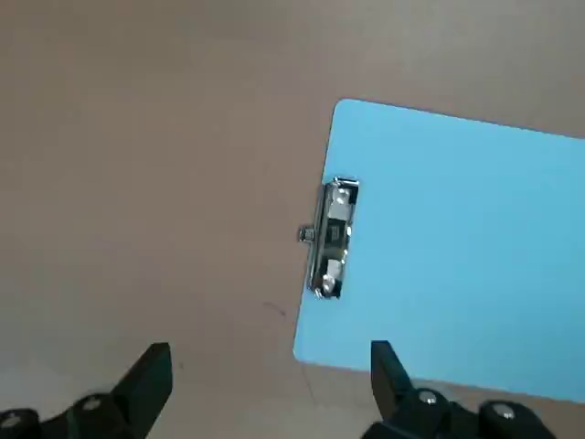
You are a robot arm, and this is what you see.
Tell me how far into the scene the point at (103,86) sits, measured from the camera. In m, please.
0.272
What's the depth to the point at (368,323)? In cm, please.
29.9
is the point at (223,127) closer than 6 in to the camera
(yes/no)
No
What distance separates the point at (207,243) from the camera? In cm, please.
28.9
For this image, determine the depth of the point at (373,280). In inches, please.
11.6
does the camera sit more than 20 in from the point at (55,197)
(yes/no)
No
